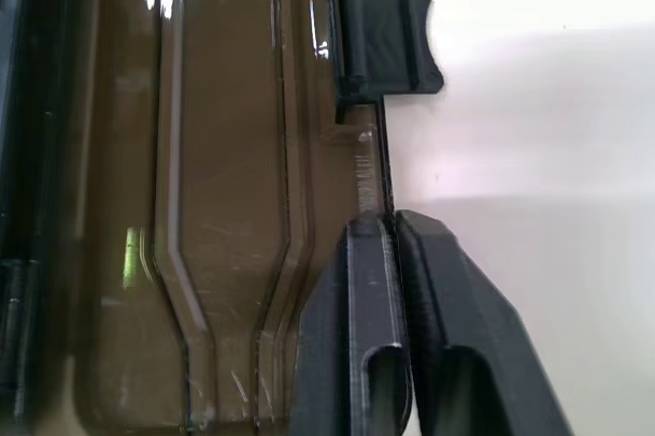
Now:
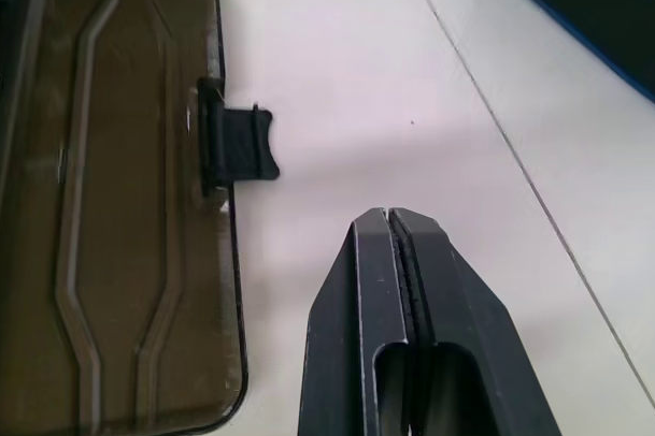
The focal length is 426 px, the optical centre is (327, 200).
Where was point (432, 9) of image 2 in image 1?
out of view
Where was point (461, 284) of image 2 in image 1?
on the gripper
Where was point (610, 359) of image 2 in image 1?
out of view
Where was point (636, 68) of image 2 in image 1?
out of view
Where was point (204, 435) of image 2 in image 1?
out of view
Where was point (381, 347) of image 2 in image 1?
on the gripper
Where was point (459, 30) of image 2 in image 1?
out of view
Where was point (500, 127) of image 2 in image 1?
out of view
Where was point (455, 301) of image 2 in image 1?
on the gripper
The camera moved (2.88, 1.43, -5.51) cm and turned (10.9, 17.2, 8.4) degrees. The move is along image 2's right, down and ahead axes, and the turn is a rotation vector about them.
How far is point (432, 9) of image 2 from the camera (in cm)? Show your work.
Same point in image 1: out of view, so can't triangulate
Estimated depth ≈ 27.2 cm
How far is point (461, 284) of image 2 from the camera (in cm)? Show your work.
Same point in image 1: it moves with the camera, so can't triangulate
Estimated depth ≈ 6.8 cm
